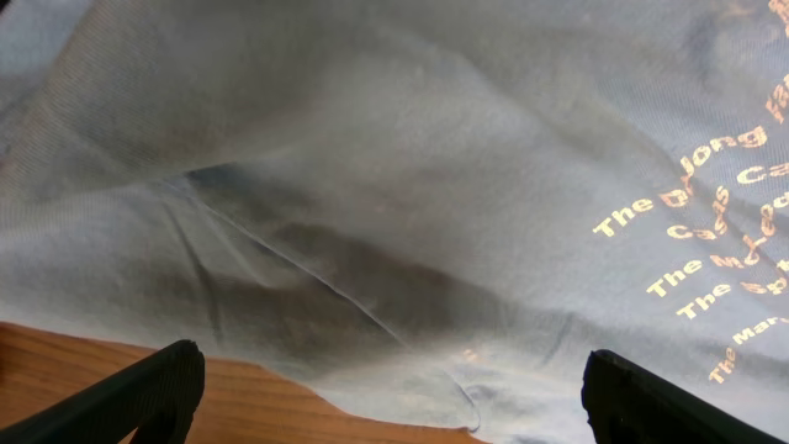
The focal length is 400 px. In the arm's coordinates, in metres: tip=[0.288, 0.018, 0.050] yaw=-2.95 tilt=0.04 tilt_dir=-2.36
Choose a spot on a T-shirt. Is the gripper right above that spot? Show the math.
T-shirt: at (409, 196)
Spot straight below the gripper: (387, 246)
Error right in the image ≈ 0.008 m
Error up in the image ≈ 0.020 m
Image right, in the arm's axes = (cos(yaw), sin(yaw)) = (cos(-2.95), sin(-2.95)) = (-0.982, -0.190)
Image up, in the arm's axes = (-sin(yaw), cos(yaw)) = (0.190, -0.982)
Move = error right × image right + error up × image up = 0.008 × (-0.982, -0.190) + 0.020 × (0.190, -0.982) = (-0.004, -0.021) m
Goal = tip + move = (0.288, 0.018) + (-0.004, -0.021) = (0.284, -0.003) m
Distance to move = √((-0.004)² + (-0.021)²) = 0.021 m
Lined up (within 0.02 m)? 0.021 ≥ 0.02, so no
